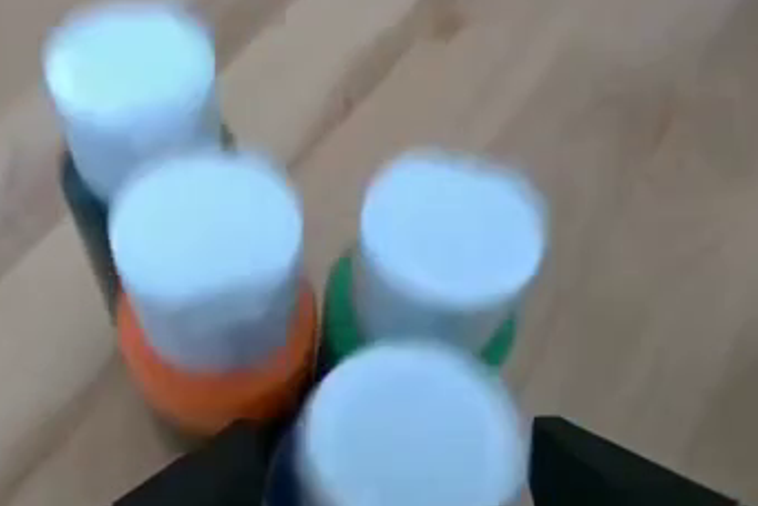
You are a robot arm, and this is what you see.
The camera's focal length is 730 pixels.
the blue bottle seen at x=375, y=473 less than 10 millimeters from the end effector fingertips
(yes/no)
no
